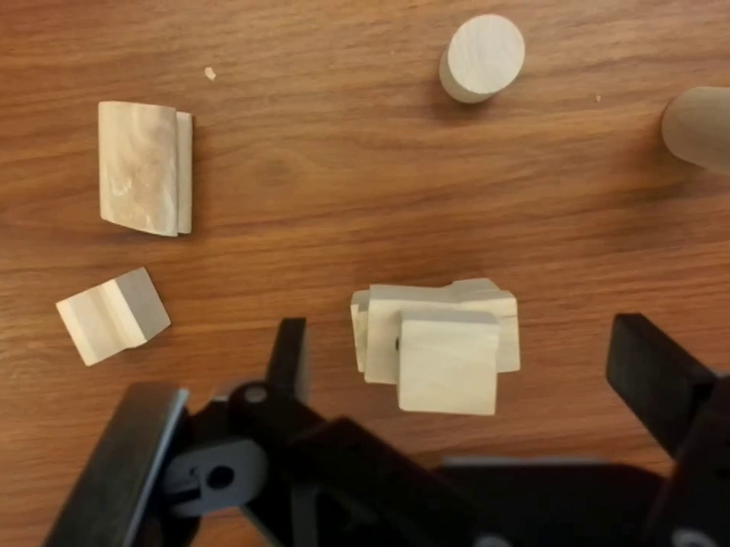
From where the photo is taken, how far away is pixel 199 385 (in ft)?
0.901

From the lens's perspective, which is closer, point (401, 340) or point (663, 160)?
point (401, 340)

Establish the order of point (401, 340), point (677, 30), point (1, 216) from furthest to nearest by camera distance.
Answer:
point (1, 216)
point (677, 30)
point (401, 340)

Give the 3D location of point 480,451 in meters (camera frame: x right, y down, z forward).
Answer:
(0.057, 0.088, 0.274)

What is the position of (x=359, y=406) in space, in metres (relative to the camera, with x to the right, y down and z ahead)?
(-0.003, 0.065, 0.272)

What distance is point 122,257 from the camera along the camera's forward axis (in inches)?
10.44

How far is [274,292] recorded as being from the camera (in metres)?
0.264

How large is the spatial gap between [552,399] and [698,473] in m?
0.189

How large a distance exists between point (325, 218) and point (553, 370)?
12.9cm

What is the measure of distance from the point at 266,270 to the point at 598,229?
15.3cm

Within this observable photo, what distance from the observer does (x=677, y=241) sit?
0.249 meters

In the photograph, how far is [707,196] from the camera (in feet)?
0.805

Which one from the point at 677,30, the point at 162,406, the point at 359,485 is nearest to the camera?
the point at 359,485

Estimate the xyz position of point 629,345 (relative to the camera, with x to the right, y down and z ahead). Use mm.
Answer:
(71, 19, 150)

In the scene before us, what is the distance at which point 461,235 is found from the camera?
10.01 inches

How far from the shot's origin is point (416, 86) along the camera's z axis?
0.800 ft

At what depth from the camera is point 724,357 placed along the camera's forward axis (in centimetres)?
25.8

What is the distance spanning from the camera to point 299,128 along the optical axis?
250mm

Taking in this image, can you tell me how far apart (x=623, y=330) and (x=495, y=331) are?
3.6 centimetres

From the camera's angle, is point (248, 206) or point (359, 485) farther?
point (248, 206)

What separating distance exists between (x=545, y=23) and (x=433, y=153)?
71mm

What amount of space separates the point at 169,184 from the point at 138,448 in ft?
0.513

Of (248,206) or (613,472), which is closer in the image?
(613,472)
